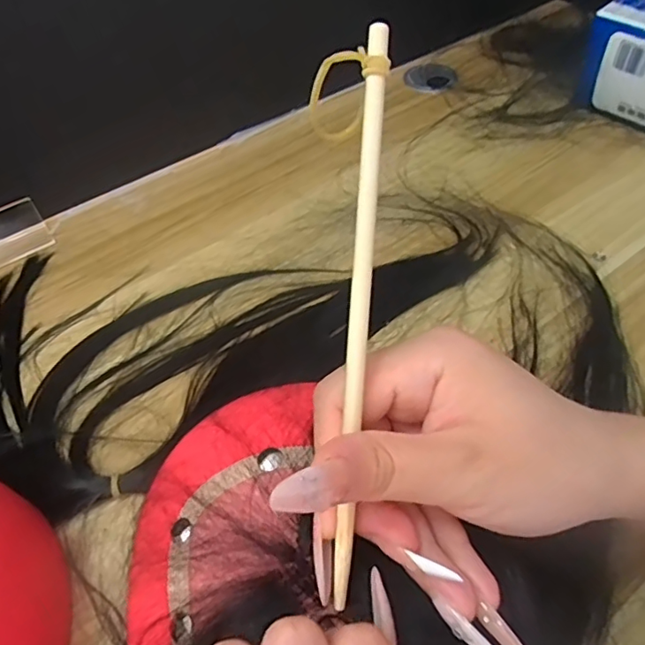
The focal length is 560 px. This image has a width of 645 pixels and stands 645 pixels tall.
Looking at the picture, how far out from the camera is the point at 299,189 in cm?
50.5

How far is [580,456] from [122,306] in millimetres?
355

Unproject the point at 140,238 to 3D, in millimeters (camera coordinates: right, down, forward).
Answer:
(-157, -73, 486)

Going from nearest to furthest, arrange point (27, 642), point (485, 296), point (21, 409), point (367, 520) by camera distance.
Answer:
point (367, 520), point (27, 642), point (21, 409), point (485, 296)

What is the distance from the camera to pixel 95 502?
329mm

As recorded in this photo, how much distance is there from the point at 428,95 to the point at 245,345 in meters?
0.37

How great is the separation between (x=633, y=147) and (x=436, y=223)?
0.702 feet

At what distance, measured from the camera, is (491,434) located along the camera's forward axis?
0.561 feet

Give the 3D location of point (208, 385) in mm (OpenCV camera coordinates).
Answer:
(-77, 43, 382)

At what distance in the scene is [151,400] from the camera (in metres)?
0.37

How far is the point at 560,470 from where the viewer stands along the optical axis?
0.17 metres

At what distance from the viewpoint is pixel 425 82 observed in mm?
618

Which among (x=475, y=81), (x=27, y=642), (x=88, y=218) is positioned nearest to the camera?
(x=27, y=642)

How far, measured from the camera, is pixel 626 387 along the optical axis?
356 mm

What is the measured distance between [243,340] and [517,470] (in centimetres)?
26.3

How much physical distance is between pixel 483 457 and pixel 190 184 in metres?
0.43

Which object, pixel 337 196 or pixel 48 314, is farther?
pixel 337 196

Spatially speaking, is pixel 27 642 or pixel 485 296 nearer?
pixel 27 642

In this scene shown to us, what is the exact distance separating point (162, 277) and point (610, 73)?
0.45 m

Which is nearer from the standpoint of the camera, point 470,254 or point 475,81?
point 470,254

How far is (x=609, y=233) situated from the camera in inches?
17.97

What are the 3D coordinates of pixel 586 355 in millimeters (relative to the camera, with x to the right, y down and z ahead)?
(174, 22, 371)

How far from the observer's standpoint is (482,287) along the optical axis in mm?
423
